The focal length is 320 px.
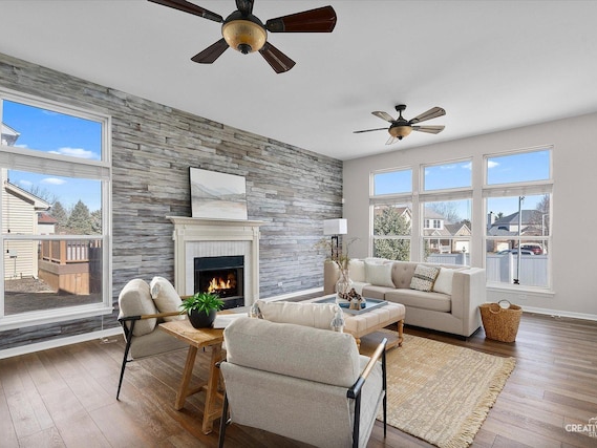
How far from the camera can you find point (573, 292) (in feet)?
15.2

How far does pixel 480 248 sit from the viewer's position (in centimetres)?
556

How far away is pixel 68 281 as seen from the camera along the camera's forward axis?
381 centimetres

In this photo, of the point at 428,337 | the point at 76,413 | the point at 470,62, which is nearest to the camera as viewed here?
the point at 76,413

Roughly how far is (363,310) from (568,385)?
1.78m

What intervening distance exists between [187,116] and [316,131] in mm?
2098

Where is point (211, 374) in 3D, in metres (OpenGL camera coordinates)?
(-0.57, -1.00, -2.13)

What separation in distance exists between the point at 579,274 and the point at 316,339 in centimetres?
518

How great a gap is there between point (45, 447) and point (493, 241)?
614cm

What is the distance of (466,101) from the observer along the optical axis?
4.16 m

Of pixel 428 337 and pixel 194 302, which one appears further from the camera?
pixel 428 337

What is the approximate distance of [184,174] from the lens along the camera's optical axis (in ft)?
15.4

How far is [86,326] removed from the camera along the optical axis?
3.84m

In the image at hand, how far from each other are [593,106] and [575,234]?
5.99 feet

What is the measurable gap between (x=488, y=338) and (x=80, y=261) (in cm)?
498

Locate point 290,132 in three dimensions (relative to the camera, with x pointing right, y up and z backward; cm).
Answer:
(-14, 161, -562)

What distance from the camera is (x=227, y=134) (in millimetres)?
5295

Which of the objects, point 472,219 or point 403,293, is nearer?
point 403,293

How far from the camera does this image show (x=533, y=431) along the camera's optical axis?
1984 millimetres

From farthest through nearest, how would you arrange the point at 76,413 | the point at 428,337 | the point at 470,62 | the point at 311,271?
the point at 311,271 > the point at 428,337 > the point at 470,62 > the point at 76,413

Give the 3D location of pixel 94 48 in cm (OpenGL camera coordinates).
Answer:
(-196, 169, -315)

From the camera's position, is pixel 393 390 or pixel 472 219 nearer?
pixel 393 390

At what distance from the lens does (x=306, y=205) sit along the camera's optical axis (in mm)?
6728
